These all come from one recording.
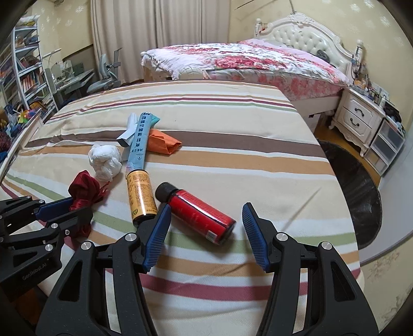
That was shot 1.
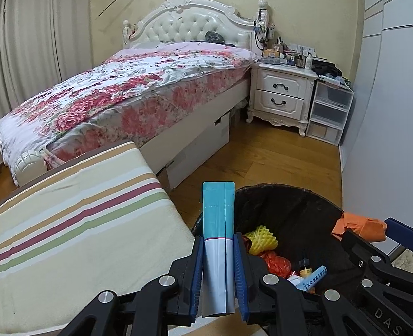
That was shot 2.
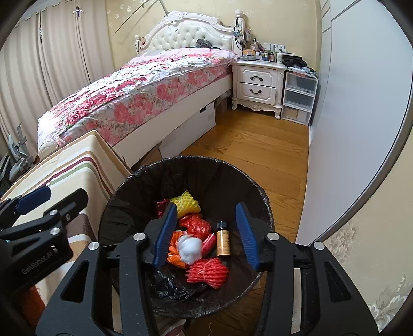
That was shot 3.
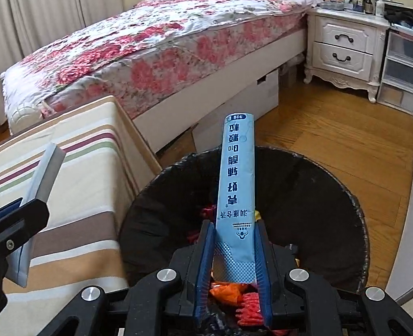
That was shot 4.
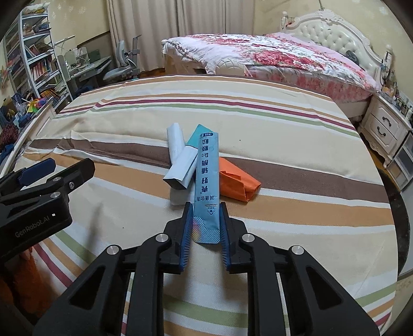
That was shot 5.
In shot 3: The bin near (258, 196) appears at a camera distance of 23.3 cm.
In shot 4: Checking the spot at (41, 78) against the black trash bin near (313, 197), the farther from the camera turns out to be the spot at (41, 78).
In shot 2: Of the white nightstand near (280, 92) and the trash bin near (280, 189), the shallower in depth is the trash bin.
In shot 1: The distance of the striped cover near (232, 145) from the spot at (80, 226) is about 19.4 cm.
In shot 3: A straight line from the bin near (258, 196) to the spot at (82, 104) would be 79.3 cm long.
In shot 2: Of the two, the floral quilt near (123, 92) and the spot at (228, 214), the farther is the floral quilt near (123, 92).
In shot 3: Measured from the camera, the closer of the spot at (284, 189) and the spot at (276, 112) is the spot at (284, 189).
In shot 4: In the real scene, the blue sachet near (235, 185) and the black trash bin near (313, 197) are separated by 21.2 cm, point to point.
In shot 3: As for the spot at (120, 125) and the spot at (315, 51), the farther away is the spot at (315, 51).
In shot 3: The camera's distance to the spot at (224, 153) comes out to 117.1 cm.
